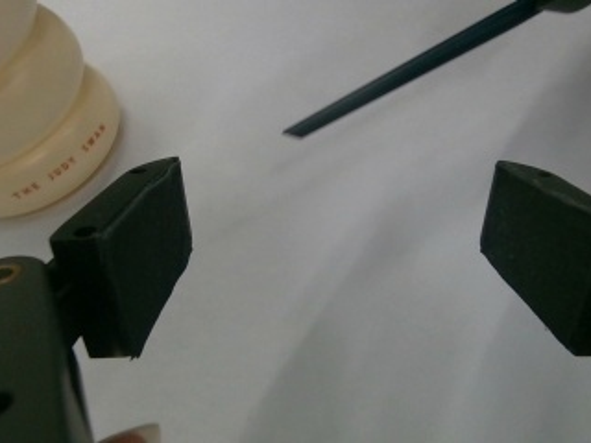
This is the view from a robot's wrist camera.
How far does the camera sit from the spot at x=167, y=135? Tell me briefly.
22.7 centimeters, roughly.
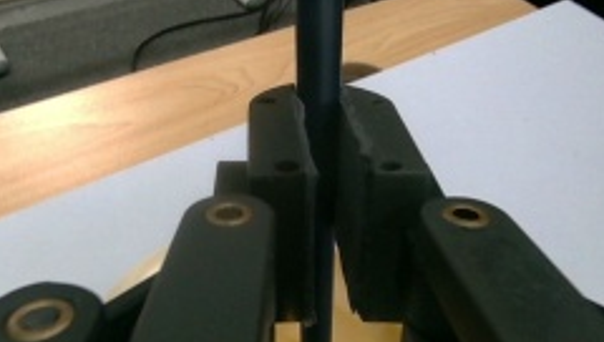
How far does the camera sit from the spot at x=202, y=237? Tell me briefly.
7.4 centimeters, roughly.
